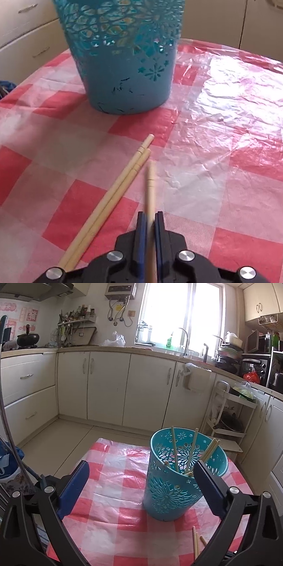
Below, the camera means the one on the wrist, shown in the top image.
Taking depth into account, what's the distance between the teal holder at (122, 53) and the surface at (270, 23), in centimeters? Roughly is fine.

~102 cm

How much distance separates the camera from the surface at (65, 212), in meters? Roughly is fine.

That's 0.13 m.

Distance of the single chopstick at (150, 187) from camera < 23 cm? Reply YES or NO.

YES

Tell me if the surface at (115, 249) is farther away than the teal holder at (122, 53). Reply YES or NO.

NO

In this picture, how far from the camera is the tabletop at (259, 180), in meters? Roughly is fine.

0.14 m or so.

